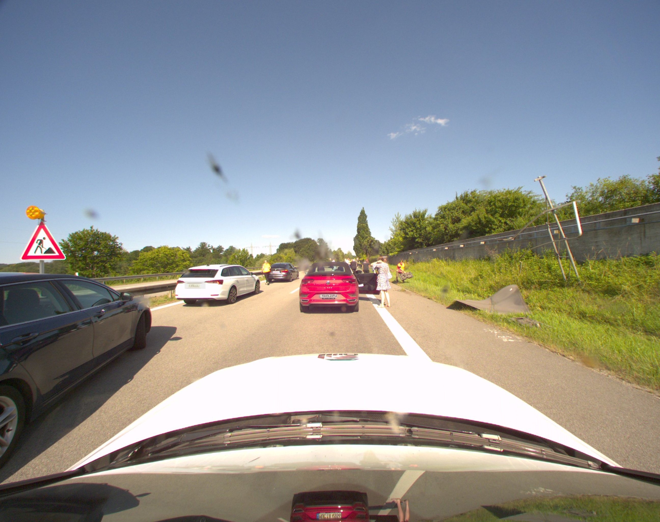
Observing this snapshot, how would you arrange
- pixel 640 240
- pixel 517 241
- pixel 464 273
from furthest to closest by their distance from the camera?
pixel 464 273, pixel 517 241, pixel 640 240

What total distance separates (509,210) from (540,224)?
2832 mm

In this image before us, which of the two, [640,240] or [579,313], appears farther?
[640,240]

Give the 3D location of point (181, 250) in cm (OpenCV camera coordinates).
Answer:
(-2642, -150, 4250)

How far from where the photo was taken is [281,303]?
9.10m

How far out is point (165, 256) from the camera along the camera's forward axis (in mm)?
43358

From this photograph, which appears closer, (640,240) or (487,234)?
(640,240)

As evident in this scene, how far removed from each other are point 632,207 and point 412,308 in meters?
8.34

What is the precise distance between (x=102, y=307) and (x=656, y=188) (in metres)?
14.5

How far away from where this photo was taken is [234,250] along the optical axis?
7108 cm

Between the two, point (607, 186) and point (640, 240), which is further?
point (607, 186)

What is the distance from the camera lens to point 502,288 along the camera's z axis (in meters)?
9.08

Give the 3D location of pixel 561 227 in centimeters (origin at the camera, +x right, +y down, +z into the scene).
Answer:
(851, -120, 927)

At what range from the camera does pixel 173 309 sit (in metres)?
8.32

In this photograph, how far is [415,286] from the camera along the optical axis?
42.8ft

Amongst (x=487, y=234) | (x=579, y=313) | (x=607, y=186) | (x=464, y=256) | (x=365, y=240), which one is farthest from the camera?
(x=365, y=240)

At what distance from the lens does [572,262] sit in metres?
8.75

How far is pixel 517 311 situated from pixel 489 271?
5753 mm

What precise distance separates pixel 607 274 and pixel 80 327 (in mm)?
10849

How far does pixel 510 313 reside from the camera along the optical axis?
256 inches

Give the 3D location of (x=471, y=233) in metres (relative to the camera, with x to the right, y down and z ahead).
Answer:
(10.22, -1.89, 18.42)

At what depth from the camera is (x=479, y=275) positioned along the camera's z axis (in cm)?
1190

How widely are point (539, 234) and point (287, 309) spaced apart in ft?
36.3
